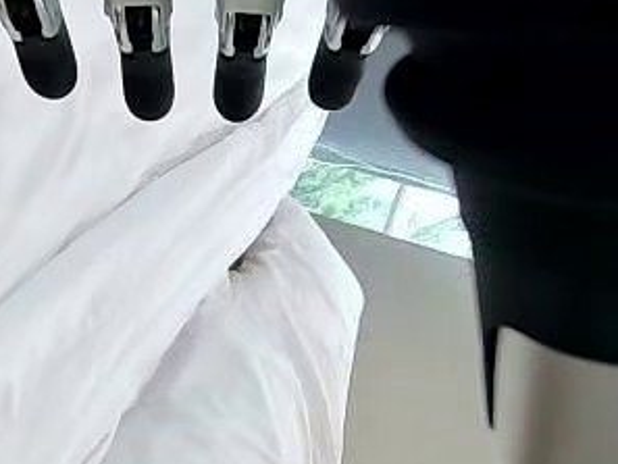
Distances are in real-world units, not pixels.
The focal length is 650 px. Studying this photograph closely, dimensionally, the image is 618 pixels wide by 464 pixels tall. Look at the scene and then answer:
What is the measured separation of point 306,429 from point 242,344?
0.489ft

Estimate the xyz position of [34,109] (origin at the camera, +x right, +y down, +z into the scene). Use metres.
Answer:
(-0.111, -0.050, 0.255)

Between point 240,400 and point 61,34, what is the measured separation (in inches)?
23.89

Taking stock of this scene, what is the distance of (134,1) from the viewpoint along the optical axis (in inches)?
5.73

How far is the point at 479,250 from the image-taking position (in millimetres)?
64

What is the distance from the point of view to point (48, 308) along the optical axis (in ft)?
1.212

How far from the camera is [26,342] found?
0.355 metres

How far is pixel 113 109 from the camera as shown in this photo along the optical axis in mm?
308

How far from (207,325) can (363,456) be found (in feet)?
1.226

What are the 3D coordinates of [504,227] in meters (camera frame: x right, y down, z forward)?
(0.017, 0.000, 0.059)

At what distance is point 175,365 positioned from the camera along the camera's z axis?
0.690m

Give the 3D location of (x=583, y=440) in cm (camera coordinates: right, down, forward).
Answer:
(2.5, 1.9, 6.3)

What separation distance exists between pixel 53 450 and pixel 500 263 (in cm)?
43.6

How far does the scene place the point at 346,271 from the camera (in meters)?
1.289

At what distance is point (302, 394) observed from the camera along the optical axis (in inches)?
35.06

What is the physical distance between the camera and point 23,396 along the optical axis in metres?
0.368
